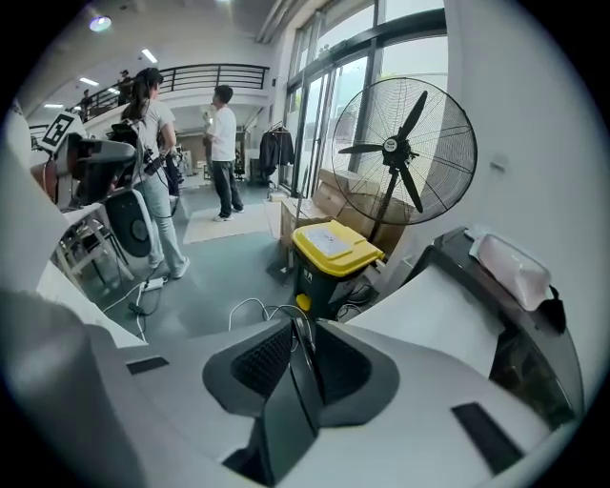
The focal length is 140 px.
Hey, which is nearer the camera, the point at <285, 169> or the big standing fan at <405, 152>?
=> The big standing fan at <405, 152>
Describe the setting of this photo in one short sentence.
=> It is an indoor workspace with a grey floor, tall windows and an upper level with a railing.
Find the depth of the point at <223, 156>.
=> ~1.44 m
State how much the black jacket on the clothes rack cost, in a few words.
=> Can't tell from the photo.
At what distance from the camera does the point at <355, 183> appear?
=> ~1.09 m
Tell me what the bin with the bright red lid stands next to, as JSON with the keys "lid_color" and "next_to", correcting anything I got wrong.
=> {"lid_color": "yellow, not red", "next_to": "cardboard boxes"}
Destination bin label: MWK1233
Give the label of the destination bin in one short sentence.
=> The destination bin label is MWK1233.
